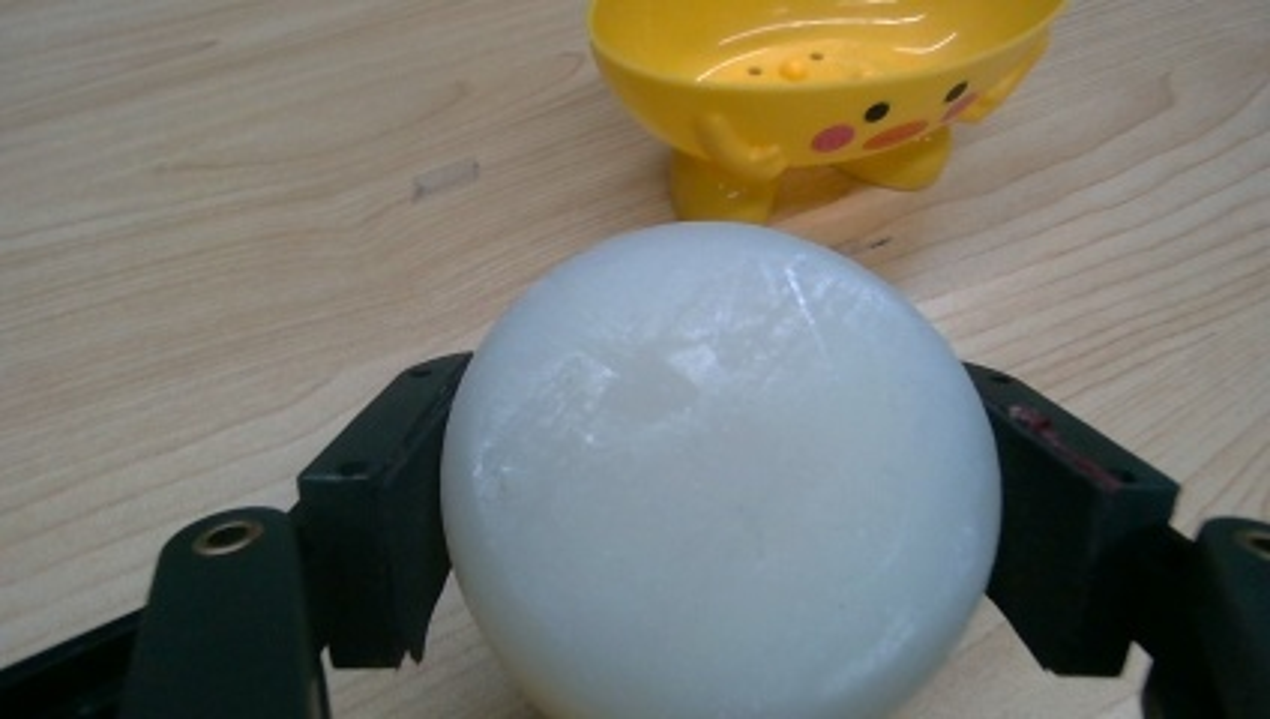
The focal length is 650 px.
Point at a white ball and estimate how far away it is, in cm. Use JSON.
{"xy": [720, 489], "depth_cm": 6.8}
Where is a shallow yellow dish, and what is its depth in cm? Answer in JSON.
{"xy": [729, 91], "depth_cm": 13.6}
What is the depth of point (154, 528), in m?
0.145
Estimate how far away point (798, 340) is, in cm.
7.4
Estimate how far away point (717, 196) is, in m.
0.180
